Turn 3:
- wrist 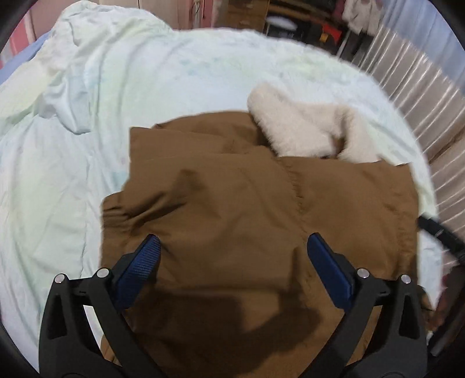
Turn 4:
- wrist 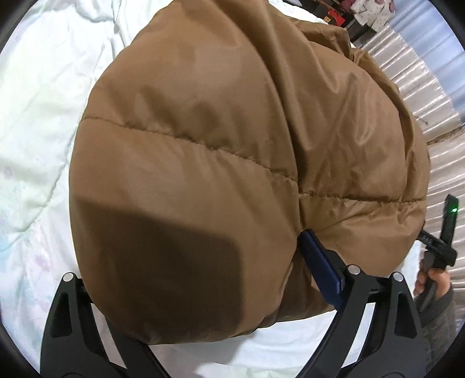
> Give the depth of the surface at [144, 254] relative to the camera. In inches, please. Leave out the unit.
2.2
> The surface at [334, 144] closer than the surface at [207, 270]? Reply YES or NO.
NO
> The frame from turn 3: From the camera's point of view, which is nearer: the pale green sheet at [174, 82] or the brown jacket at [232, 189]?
brown jacket
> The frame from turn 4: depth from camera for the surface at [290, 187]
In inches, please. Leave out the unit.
3.7
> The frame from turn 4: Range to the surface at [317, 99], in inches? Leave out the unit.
3.4
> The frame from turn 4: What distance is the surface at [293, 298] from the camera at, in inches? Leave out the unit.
3.8
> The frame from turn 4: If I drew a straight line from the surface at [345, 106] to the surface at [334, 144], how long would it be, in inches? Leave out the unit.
1.2
